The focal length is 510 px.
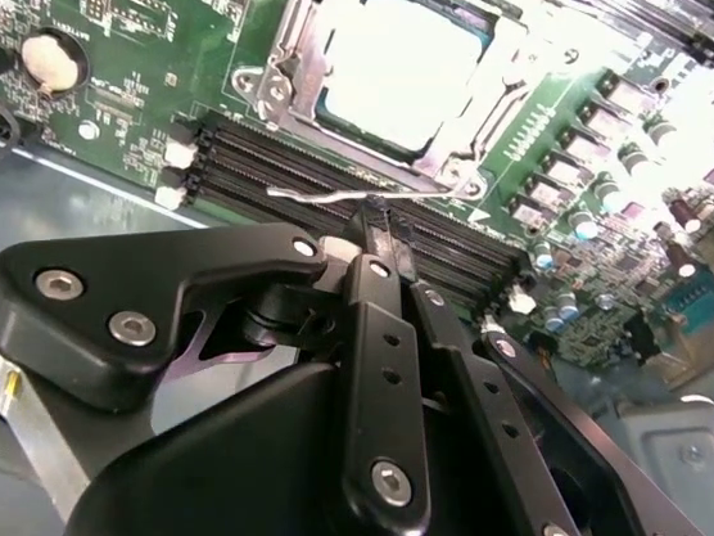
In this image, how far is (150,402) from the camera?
7.4cm

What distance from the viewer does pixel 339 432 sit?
69mm

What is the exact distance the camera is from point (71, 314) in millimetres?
67

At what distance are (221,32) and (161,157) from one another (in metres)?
0.058

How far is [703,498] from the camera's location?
0.174 meters

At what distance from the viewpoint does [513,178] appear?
0.640 feet

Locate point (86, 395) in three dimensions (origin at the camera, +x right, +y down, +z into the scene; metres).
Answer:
(-0.036, 0.017, 0.067)

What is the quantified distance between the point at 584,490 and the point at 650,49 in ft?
0.453

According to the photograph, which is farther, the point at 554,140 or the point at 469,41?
the point at 554,140

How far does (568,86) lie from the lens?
0.563 feet

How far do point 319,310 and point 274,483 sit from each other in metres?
0.051

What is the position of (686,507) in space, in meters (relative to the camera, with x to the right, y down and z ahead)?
(0.111, 0.081, 0.175)

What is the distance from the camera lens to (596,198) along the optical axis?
19.7 centimetres

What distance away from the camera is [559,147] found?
0.185 metres

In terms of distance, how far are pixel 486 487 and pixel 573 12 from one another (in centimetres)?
14.4

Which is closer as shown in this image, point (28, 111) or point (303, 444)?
point (303, 444)

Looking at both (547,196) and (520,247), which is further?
(520,247)
